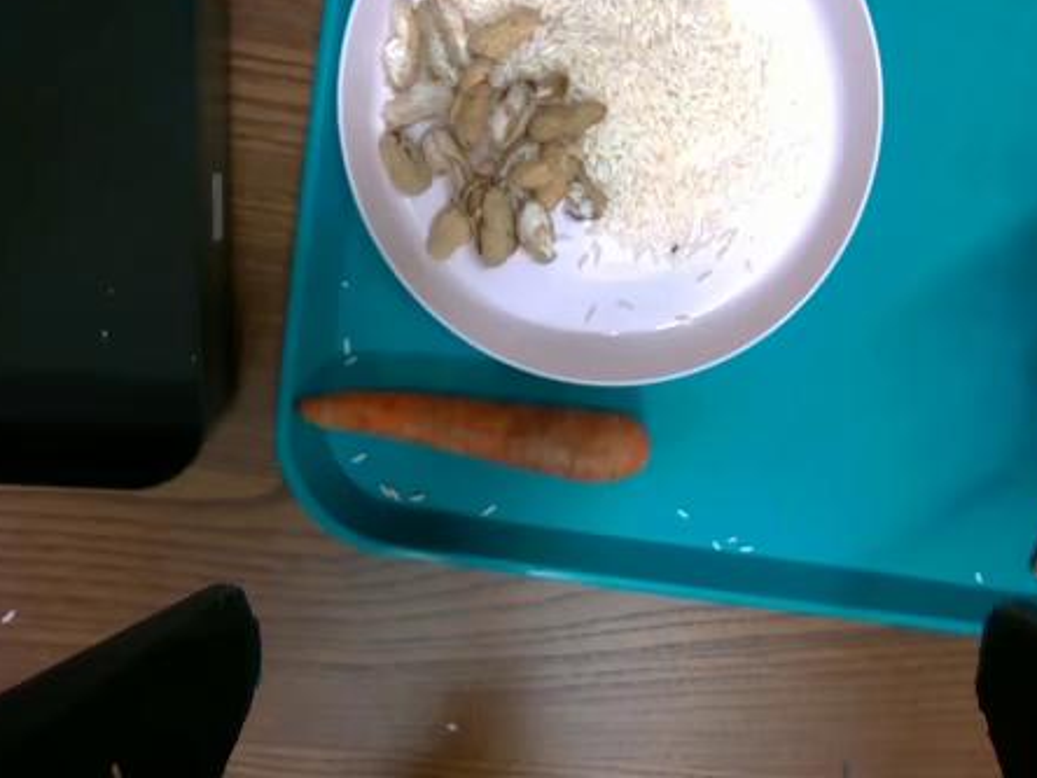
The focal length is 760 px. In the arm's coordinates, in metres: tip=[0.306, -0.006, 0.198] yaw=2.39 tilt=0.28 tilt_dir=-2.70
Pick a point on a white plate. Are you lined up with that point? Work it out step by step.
White plate: at (615, 323)
Spot straight below the gripper: (564, 352)
Error right in the image: about 0.020 m
Error up in the image: about 0.009 m
Image right, in the arm's axes = (cos(yaw), sin(yaw)) = (cos(2.39), sin(2.39)) = (-0.731, 0.683)
Image up, in the arm's axes = (-sin(yaw), cos(yaw)) = (-0.683, -0.731)
Move = error right * image right + error up * image up = 0.020 * (-0.731, 0.683) + 0.009 * (-0.683, -0.731) = (-0.021, 0.007) m
Goal = tip + move = (0.306, -0.006) + (-0.021, 0.007) = (0.285, 0.001) m
Distance to move = sqrt((-0.021)^2 + 0.007^2) = 0.022 m
Lined up (within 0.02 m)? 0.022 >= 0.02, so no
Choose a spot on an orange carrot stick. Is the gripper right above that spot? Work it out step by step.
Orange carrot stick: at (554, 440)
Spot straight below the gripper: (564, 352)
Error right in the image: about -0.004 m
Error up in the image: about -0.030 m
Image right, in the arm's axes = (cos(yaw), sin(yaw)) = (cos(2.39), sin(2.39)) = (-0.731, 0.683)
Image up, in the arm's axes = (-sin(yaw), cos(yaw)) = (-0.683, -0.731)
Move = error right * image right + error up * image up = -0.004 * (-0.731, 0.683) + (-0.030) * (-0.683, -0.731) = (0.023, 0.019) m
Goal = tip + move = (0.306, -0.006) + (0.023, 0.019) = (0.329, 0.013) m
Distance to move = sqrt(0.023^2 + 0.019^2) = 0.030 m
Lined up (within 0.02 m)? 0.030 >= 0.02, so no
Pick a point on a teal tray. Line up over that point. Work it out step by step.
Teal tray: at (865, 459)
Spot straight below the gripper: (564, 352)
Error right in the image: about 0.126 m
Error up in the image: about -0.049 m
Image right, in the arm's axes = (cos(yaw), sin(yaw)) = (cos(2.39), sin(2.39)) = (-0.731, 0.683)
Image up, in the arm's axes = (-sin(yaw), cos(yaw)) = (-0.683, -0.731)
Move = error right * image right + error up * image up = 0.126 * (-0.731, 0.683) + (-0.049) * (-0.683, -0.731) = (-0.059, 0.122) m
Goal = tip + move = (0.306, -0.006) + (-0.059, 0.122) = (0.247, 0.116) m
Distance to move = sqrt((-0.059)^2 + 0.122^2) = 0.136 m
Already lined up (within 0.02 m)? 0.136 >= 0.02, so no
